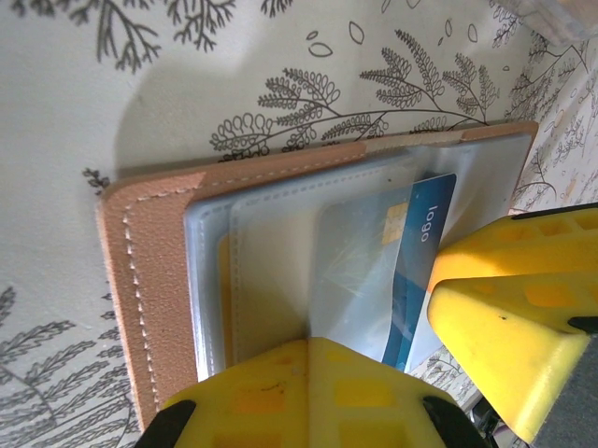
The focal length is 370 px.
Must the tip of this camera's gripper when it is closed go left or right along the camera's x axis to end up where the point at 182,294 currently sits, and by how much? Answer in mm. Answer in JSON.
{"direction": "left", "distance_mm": 24}

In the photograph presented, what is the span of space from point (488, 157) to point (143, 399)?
0.123 meters

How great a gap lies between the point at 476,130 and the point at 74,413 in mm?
131

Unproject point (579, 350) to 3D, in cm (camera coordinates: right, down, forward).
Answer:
(5.9, 2.7, 7.6)

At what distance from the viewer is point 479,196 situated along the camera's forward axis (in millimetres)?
132

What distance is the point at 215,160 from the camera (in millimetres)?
67

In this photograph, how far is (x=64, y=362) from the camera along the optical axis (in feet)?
0.210

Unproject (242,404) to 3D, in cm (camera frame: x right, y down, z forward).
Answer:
(-1.0, 3.1, 6.3)

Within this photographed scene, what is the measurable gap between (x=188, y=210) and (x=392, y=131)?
0.060 metres

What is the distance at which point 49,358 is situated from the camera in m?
0.062

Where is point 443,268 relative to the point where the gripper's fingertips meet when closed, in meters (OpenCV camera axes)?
(0.047, -0.019, 0.031)

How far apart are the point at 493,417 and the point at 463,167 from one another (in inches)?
14.52

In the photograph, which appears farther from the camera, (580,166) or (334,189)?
(580,166)

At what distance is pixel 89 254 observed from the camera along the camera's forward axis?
0.059 meters

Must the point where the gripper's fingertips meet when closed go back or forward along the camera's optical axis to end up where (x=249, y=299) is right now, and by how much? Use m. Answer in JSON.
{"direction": "back", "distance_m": 0.018}

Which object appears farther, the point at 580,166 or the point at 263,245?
the point at 580,166

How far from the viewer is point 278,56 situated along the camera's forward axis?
67mm

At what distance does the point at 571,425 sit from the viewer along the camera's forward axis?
84mm

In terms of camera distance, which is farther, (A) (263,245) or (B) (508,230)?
(B) (508,230)

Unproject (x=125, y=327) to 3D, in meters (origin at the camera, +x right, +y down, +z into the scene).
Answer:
(-0.032, 0.018, 0.065)

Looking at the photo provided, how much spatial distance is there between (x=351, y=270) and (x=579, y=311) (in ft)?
0.171

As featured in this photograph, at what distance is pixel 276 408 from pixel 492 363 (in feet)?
0.205

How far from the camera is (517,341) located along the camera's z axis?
0.280 ft

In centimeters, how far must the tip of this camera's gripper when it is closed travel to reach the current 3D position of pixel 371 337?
2.9

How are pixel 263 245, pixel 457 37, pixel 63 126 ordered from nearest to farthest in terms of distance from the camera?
pixel 63 126 < pixel 263 245 < pixel 457 37

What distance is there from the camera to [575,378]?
0.079m

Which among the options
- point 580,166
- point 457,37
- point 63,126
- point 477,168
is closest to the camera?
point 63,126
